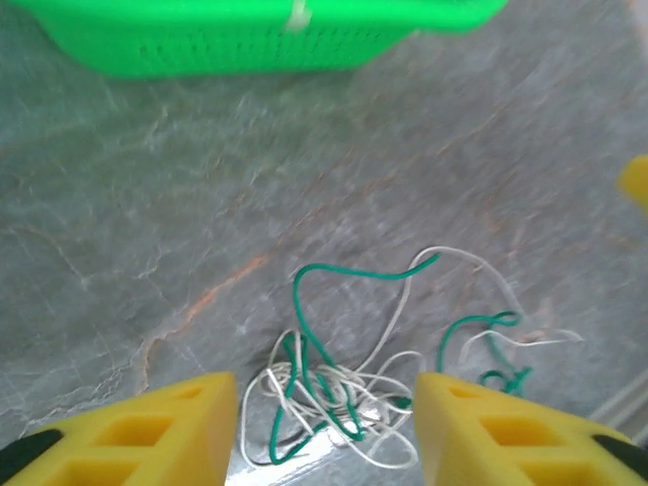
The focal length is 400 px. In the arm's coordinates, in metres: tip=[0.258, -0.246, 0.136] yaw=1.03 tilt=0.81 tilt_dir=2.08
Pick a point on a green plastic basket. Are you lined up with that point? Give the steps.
Green plastic basket: pixel (237, 22)
Spot straight below the gripper: (214, 362)
Gap right in the image ≈ -0.018 m, after correcting for the viewing angle (in raw pixels, the point is right of the landing spot)
Gap up in the image ≈ 0.119 m
Image right, in the arm's axes = (cos(yaw), sin(yaw)) = (cos(1.03), sin(1.03)) = (0.515, 0.857)
Image up, in the arm's axes = (-sin(yaw), cos(yaw)) = (-0.857, 0.515)
Move = gap right × image right + gap up × image up = -0.018 × (0.515, 0.857) + 0.119 × (-0.857, 0.515) = (-0.111, 0.046) m
Goal = tip + move = (0.258, -0.246) + (-0.111, 0.046) = (0.147, -0.200) m
Distance to move = √((-0.111)² + 0.046²) = 0.120 m
Lined up (within 0.02 m)? 0.120 ≥ 0.02, so no
